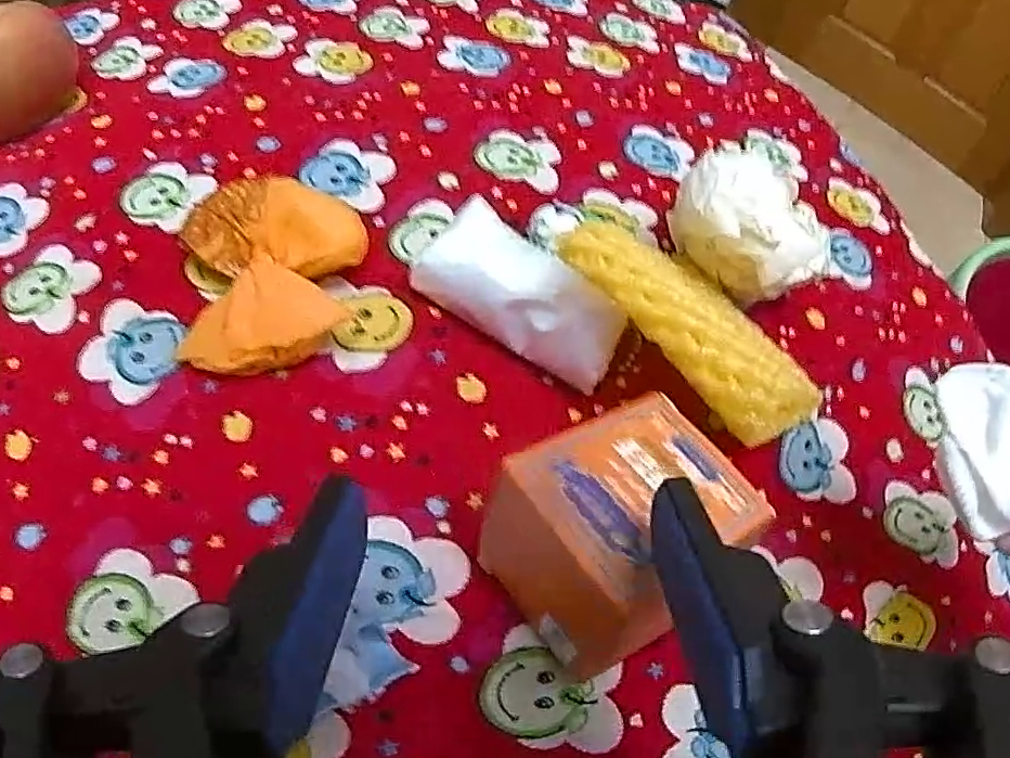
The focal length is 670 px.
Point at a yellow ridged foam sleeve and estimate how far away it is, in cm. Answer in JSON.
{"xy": [755, 387], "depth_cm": 17.1}
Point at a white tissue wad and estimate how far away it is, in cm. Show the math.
Position in the image: (479, 270)
Opposite edges: (439, 236), (608, 363)
Apparent size = sqrt((608 - 439)^2 + (363 - 236)^2) = 211 px
Actual size: about 6.7 cm
Distance from the camera = focal length * actual size / apparent size = 670 * 6.7 / 211 = 21.3 cm
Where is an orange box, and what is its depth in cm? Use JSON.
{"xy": [569, 504], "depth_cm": 13.8}
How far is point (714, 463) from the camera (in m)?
0.150
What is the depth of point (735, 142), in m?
0.326
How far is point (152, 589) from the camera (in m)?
0.147
